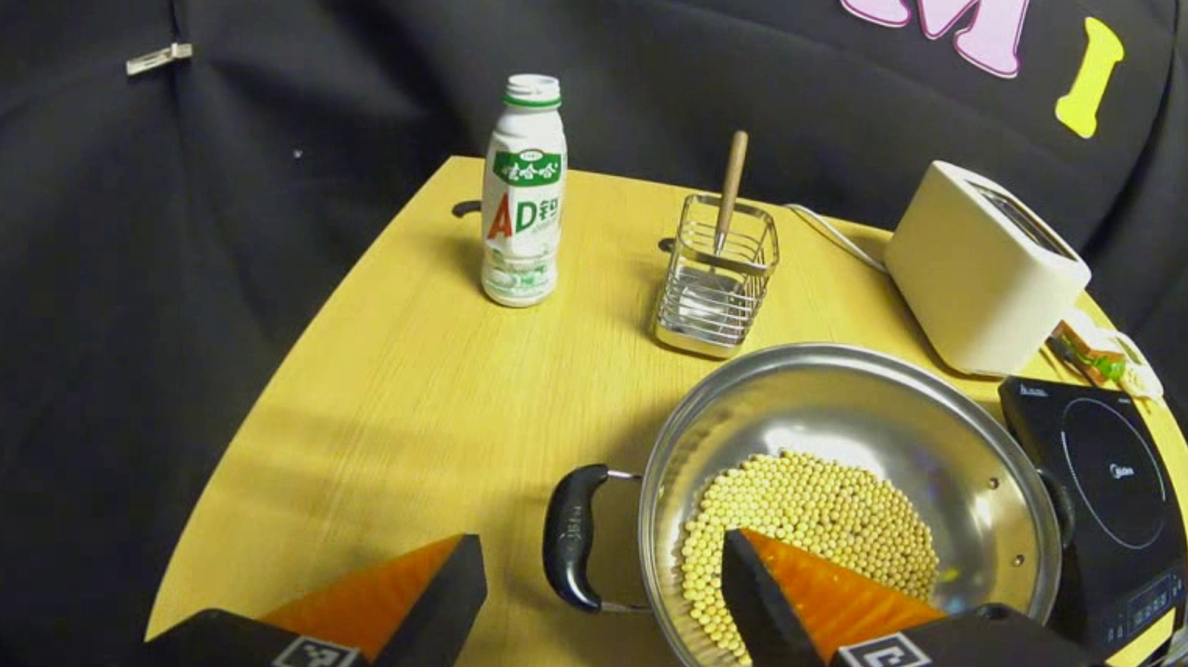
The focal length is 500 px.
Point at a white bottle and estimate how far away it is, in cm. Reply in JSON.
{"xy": [521, 195], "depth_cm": 34.3}
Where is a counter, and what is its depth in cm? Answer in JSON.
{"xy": [417, 399], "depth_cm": 31.4}
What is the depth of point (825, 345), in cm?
30.6
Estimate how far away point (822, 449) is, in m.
0.316
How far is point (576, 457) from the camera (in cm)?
30.0
